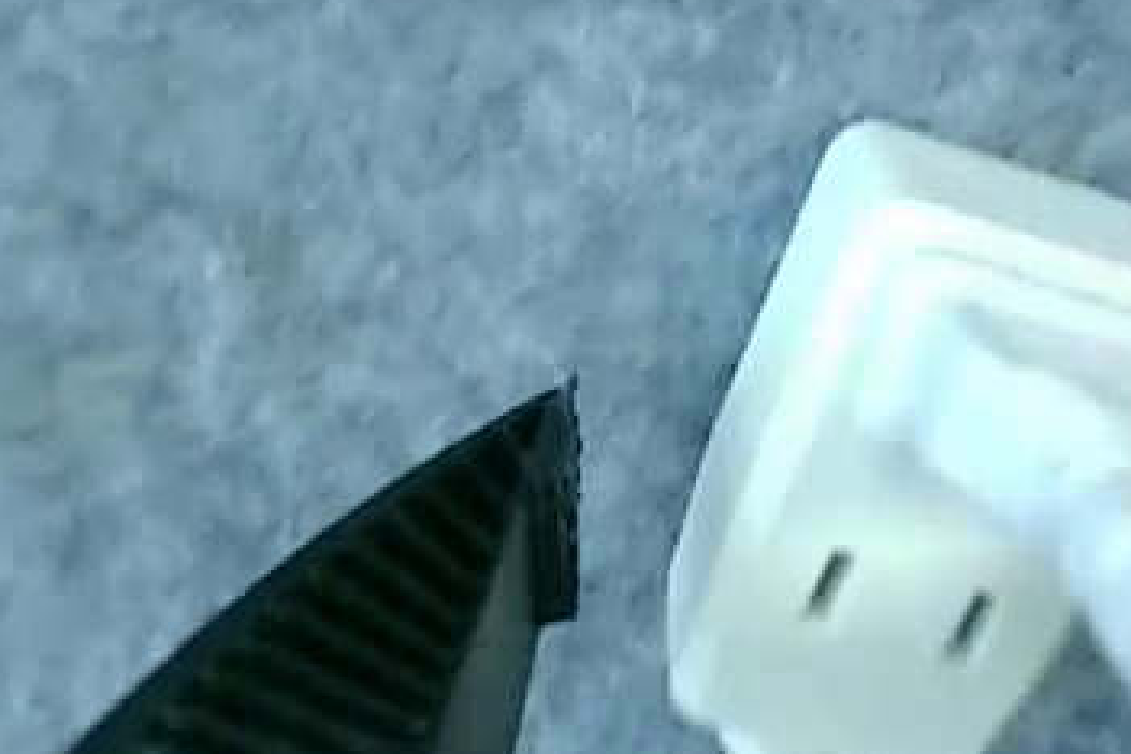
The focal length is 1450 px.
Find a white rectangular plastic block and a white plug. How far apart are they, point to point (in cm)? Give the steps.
White rectangular plastic block: pixel (861, 623), depth ~ 10.9 cm
White plug: pixel (968, 443), depth ~ 9.0 cm
Offset across the image ~ 1.7 cm
Depth offset = 10.9 - 9.0 = 1.9 cm
Distance = sqrt(offset across the image**2 + depth offset**2) = sqrt(1.7**2 + 1.9**2) = 2.5 cm
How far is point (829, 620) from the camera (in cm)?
10.9
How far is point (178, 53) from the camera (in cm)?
11.0
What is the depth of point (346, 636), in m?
0.099
